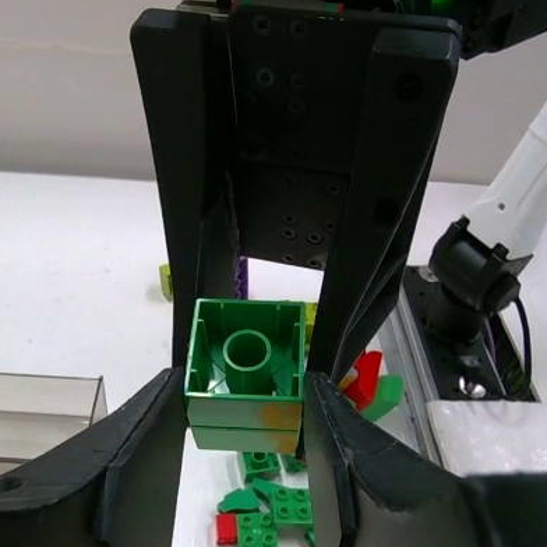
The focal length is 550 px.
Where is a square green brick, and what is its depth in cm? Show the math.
Position in the image: (246, 367)
Edge pixels: (243, 427), (247, 302)
Size in pixels = √((247 - 243)² + (427 - 302)²) = 125 px
Physical size ≈ 3.6 cm
Depth = focal length · physical size / size in pixels = 550 · 3.6 / 125 = 15.8 cm
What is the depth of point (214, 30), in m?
0.143
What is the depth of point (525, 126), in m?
0.776
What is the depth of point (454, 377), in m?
0.591
